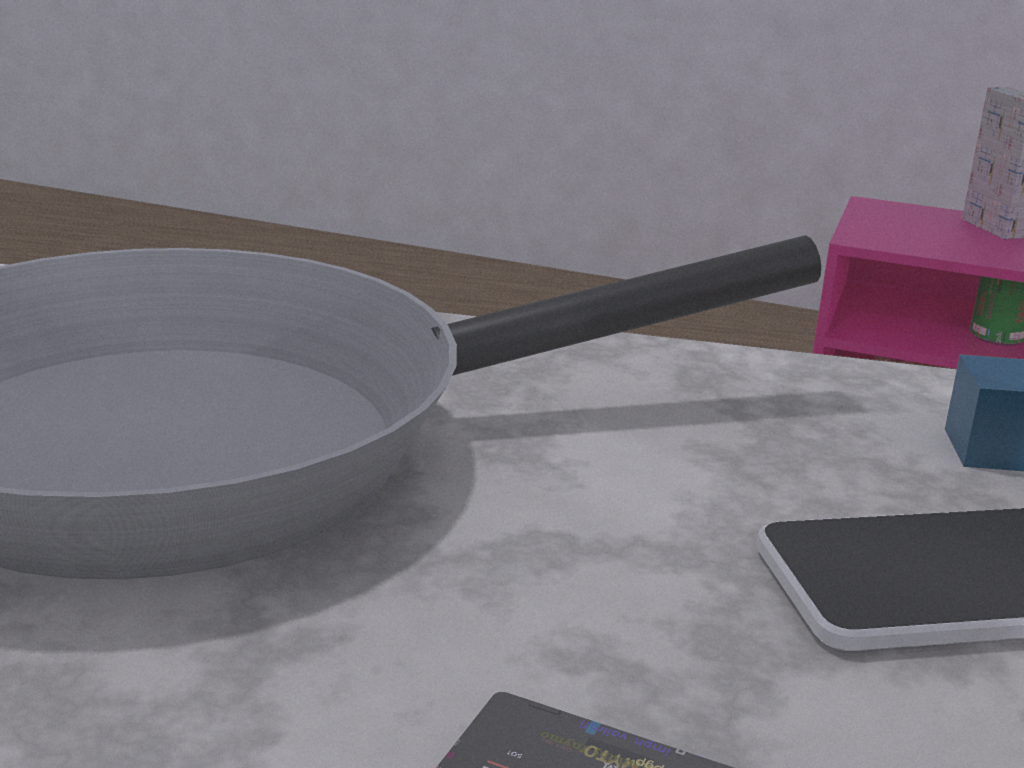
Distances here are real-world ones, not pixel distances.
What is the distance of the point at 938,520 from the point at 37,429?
354 mm

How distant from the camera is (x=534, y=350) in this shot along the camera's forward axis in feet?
1.792

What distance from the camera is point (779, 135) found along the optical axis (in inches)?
129.67

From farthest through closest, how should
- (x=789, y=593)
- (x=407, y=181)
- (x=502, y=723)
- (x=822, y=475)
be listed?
(x=407, y=181) > (x=822, y=475) > (x=789, y=593) > (x=502, y=723)

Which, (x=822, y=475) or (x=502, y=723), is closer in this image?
(x=502, y=723)

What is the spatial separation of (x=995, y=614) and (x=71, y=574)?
30.5 cm

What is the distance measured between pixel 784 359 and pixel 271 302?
0.820 ft

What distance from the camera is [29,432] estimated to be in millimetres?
524

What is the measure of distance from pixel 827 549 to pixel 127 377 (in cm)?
31.1

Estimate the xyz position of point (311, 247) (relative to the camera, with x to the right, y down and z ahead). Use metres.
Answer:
(-0.570, -0.388, 3.704)

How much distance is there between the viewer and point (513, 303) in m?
3.368

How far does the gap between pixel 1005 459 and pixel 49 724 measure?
38.3 cm

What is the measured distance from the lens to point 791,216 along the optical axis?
11.024ft

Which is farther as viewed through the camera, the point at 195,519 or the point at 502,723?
the point at 195,519

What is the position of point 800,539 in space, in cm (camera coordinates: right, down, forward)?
(10.3, 5.5, 46.5)

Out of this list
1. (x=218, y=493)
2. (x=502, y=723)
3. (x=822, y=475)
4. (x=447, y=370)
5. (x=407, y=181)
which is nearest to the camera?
(x=502, y=723)

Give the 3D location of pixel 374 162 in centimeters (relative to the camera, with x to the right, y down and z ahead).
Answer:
(-39.1, -63.0, 370.8)

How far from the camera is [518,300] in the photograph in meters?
3.390

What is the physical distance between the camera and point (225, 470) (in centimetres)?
50.2

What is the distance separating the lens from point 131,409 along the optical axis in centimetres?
54.7

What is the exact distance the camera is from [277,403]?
0.559 m

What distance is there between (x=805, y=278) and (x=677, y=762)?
0.880ft
